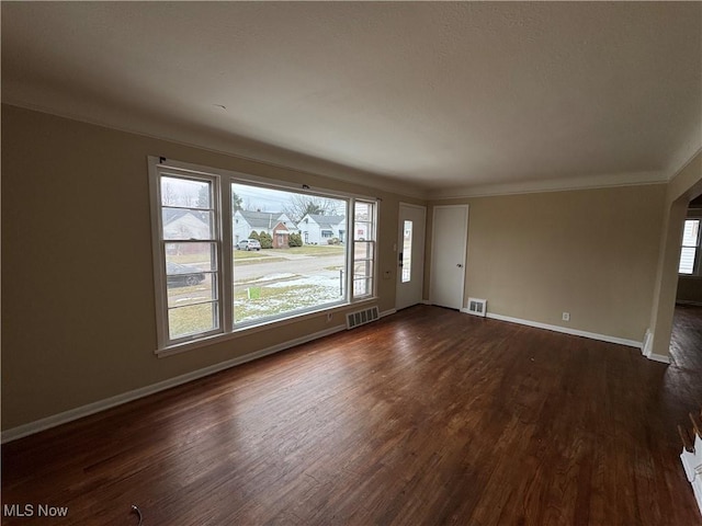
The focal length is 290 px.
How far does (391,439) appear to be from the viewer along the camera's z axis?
7.04 feet

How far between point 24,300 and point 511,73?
3.47 m

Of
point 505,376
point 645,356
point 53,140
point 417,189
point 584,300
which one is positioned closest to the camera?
point 53,140

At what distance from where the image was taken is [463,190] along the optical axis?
558 centimetres

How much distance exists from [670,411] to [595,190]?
9.89ft

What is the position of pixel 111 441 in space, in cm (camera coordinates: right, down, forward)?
(-169, 126, 208)

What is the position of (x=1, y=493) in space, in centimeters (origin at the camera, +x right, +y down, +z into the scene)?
(-196, 129, 165)

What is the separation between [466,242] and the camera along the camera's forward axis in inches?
221

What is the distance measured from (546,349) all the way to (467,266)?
2039 mm

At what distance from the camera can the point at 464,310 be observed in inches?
225

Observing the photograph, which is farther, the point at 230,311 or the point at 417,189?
the point at 417,189

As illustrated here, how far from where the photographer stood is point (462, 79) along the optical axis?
1757 millimetres

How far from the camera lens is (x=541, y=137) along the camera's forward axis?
2719 millimetres

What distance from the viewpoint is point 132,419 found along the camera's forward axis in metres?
2.32

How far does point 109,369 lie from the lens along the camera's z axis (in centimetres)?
246

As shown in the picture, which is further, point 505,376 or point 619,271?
point 619,271

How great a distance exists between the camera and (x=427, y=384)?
9.72 ft

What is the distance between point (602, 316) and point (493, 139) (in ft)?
11.1

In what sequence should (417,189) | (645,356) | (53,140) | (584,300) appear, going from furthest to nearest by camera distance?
(417,189)
(584,300)
(645,356)
(53,140)

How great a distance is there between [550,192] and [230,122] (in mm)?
4690

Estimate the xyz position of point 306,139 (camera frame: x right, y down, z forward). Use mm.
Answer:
(-449, -1247, 2979)

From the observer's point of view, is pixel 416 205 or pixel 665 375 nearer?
pixel 665 375

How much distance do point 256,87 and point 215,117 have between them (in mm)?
717
